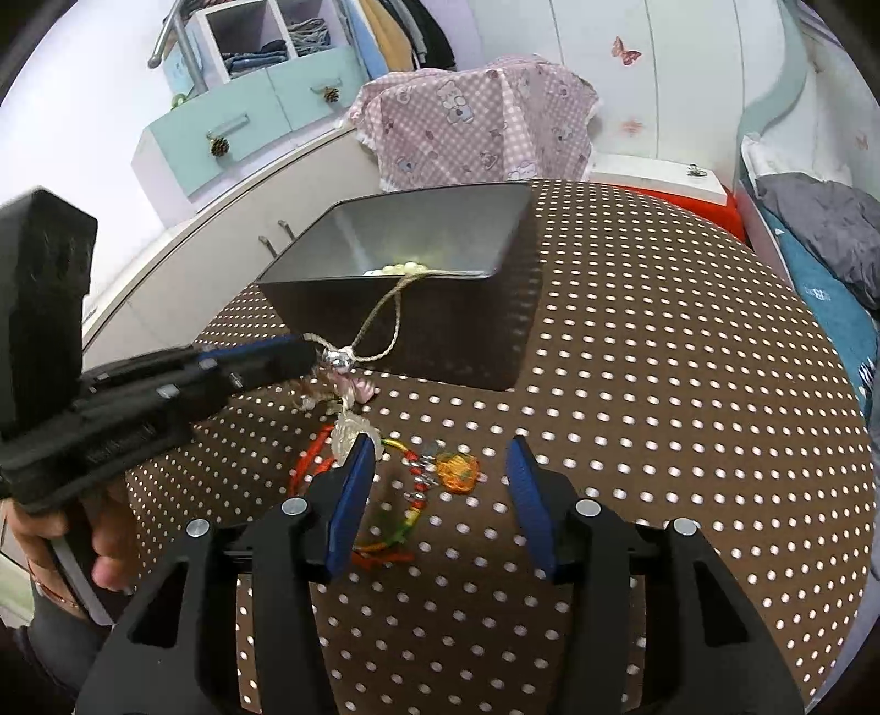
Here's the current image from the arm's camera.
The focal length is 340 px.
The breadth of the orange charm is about 1.8 centimeters.
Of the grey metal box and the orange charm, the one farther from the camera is the grey metal box.
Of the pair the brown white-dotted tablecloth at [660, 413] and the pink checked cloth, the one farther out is the pink checked cloth.
